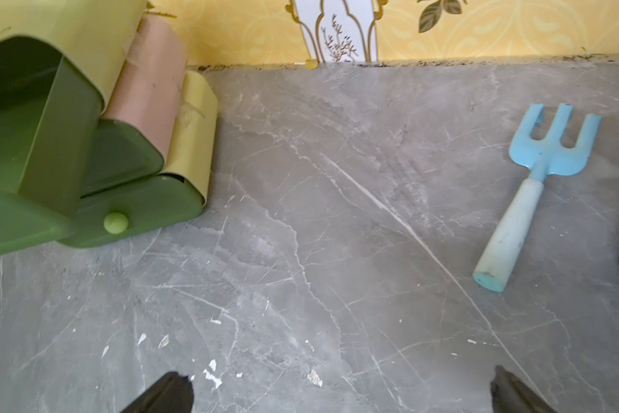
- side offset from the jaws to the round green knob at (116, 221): Left: 258 millimeters
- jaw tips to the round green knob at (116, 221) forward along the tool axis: 261 millimeters
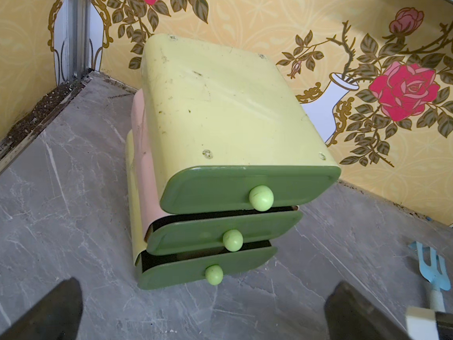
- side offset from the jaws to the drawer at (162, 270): Left: 45 millimeters
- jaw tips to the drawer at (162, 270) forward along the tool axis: 157 millimeters
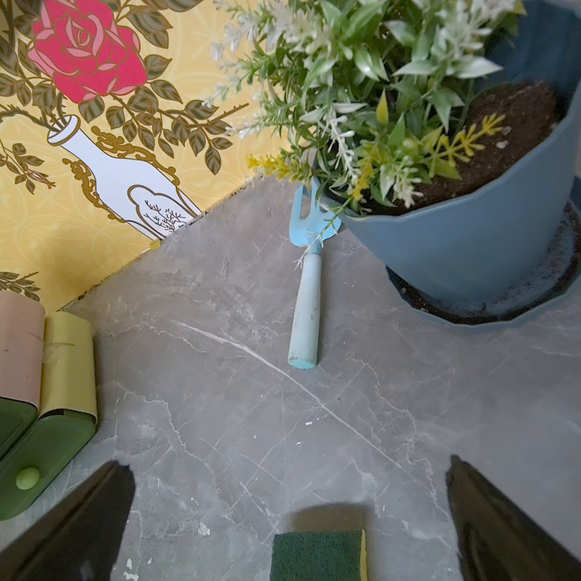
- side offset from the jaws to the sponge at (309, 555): Right: 19 millimeters
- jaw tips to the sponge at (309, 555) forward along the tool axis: 58 millimeters
